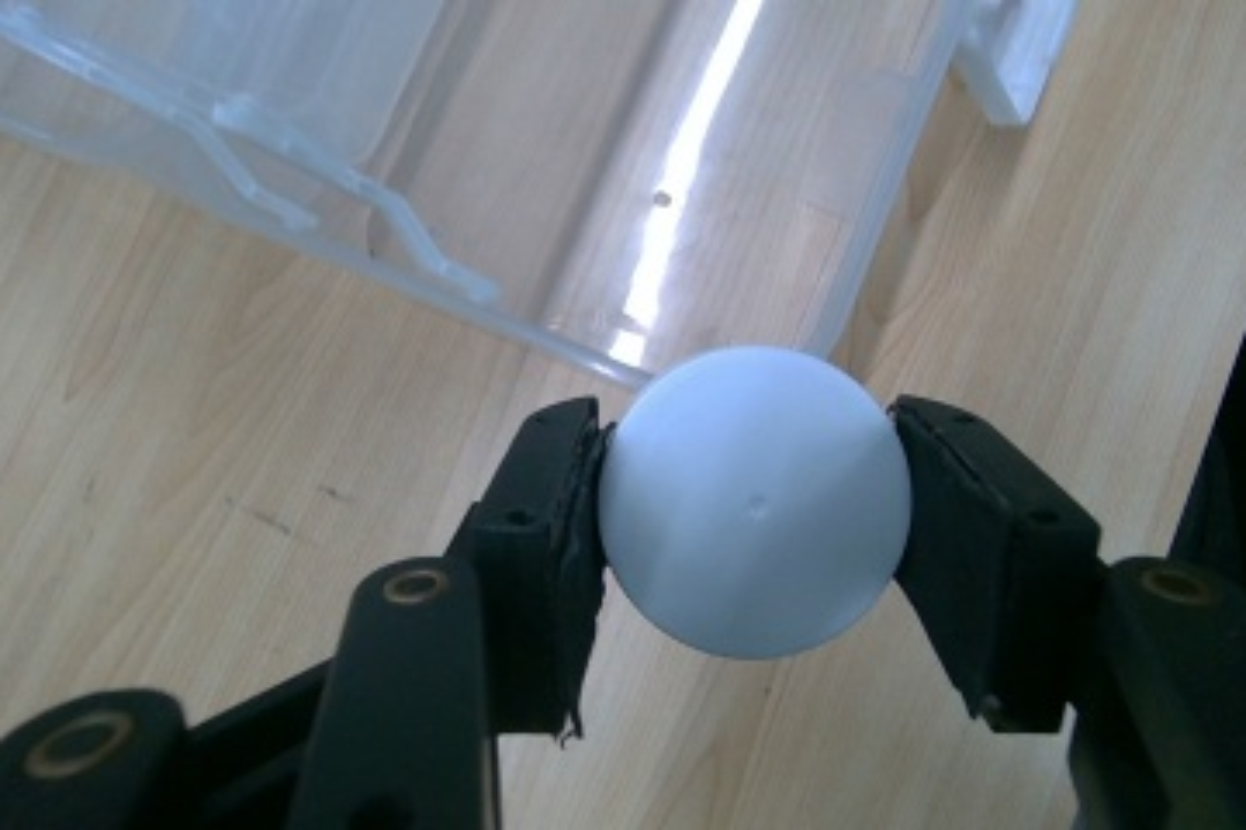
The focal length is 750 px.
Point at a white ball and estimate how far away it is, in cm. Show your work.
Pixel: (756, 489)
Endpoints: (600, 501), (908, 501)
Span in pixels = 908 - 600 = 308 px
True span: about 3.7 cm
Distance = focal length * true span / span in pixels = 750 * 3.7 / 308 = 9.0 cm
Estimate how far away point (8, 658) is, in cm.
29.3
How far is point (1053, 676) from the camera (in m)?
0.075
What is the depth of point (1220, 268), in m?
0.280
